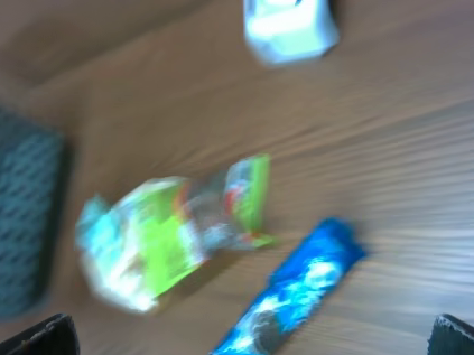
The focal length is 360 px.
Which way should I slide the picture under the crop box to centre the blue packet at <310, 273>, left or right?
left
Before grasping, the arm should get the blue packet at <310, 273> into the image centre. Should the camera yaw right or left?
right
